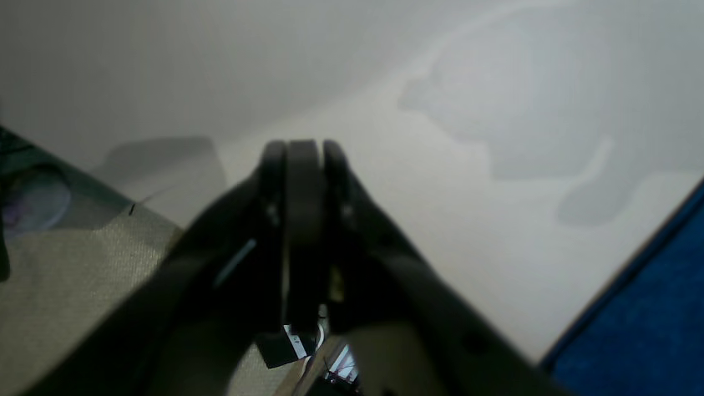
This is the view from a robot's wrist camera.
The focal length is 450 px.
Compared with the spot at pixel column 513, row 290, is the spot at pixel column 164, row 81 farther from the camera?
Answer: no
Can you tell how far the spot at pixel column 252, row 146 is from the camera? No need to be exact.
Answer: 171 mm
How far into the scene is the spot at pixel column 48, row 212, counting from the camera? No need to be exact.
Answer: 818 mm
Check whether the distance from the camera to the spot at pixel column 172, row 7 is below 70 mm.
Answer: no
Checking: how far is the spot at pixel column 513, row 290 from the spot at pixel column 316, row 21? No need to be exact.
Answer: 136 mm
the depth at the spot at pixel column 394, row 30? No need to be exact.
Answer: 175 mm
